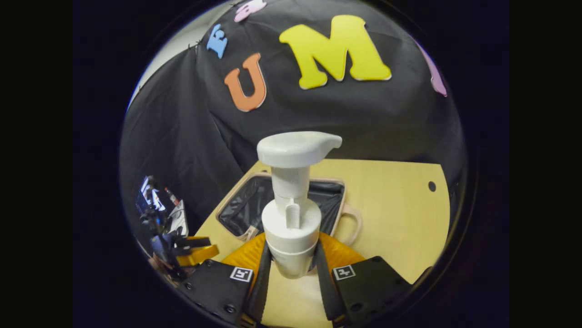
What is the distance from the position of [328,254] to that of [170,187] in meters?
1.359

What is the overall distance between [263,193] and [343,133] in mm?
446

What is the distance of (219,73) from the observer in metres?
0.514

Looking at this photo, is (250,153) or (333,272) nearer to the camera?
(333,272)

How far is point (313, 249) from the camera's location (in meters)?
0.110

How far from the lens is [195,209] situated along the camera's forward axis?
3.698ft

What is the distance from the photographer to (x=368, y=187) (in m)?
0.478

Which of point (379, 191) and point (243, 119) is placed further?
point (243, 119)

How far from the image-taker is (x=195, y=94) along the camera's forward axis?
0.573 m

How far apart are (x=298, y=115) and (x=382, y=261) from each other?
0.698 m

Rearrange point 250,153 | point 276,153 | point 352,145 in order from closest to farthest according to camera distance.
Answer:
point 276,153 < point 352,145 < point 250,153

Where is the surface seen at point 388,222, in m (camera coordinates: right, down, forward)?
(0.290, 0.149, 0.346)

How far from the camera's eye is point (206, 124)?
69.4cm

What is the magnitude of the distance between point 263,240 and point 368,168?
549 millimetres

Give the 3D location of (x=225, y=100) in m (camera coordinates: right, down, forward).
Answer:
(-0.334, -0.460, 0.637)

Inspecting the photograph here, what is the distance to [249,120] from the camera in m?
0.685

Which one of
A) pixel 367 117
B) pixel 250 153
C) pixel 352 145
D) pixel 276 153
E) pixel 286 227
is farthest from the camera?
pixel 250 153

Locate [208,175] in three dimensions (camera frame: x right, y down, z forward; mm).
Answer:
(-552, -17, 928)

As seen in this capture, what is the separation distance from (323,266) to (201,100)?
916mm

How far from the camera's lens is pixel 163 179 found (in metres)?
0.939

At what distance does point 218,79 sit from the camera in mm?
549

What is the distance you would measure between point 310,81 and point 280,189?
60.7 centimetres

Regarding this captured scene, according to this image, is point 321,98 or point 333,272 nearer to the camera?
point 333,272
